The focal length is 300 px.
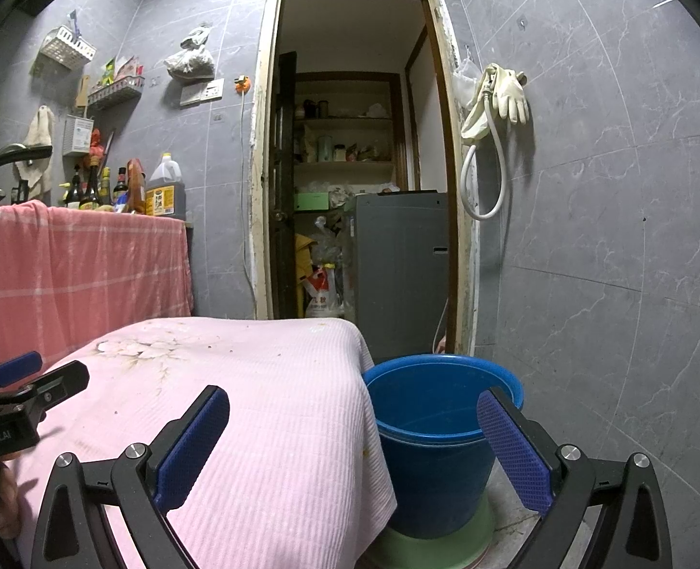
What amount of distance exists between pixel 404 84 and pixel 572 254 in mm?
2053

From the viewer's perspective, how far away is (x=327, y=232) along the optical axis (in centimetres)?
191.7

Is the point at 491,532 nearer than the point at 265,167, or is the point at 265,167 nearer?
the point at 491,532

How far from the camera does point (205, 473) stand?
0.15 meters

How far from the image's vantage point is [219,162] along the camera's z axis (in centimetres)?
86.6

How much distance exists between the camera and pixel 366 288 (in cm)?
132.4

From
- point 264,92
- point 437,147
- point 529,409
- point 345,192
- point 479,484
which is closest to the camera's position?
point 479,484

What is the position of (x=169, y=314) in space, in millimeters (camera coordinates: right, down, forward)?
(-494, 76, 703)

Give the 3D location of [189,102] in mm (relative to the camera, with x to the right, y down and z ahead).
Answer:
(-578, -673, 811)

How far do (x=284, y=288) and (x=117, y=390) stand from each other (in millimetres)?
1561

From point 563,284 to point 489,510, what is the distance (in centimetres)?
57.3

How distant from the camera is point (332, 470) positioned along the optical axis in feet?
0.60

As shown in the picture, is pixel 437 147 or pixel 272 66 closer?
pixel 272 66

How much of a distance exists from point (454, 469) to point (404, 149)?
216.0 cm

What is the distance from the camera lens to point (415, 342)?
4.554 feet

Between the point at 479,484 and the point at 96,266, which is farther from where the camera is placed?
the point at 96,266

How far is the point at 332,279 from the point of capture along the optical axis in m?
1.91

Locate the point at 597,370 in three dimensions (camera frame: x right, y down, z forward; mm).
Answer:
(573, 189, 486)

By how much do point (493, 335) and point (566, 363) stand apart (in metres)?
0.39

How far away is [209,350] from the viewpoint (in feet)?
1.18

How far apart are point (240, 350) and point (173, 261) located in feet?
1.78

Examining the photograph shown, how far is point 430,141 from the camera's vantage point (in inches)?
65.70

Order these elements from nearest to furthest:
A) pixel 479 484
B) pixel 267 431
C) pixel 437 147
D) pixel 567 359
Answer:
pixel 267 431 < pixel 479 484 < pixel 567 359 < pixel 437 147
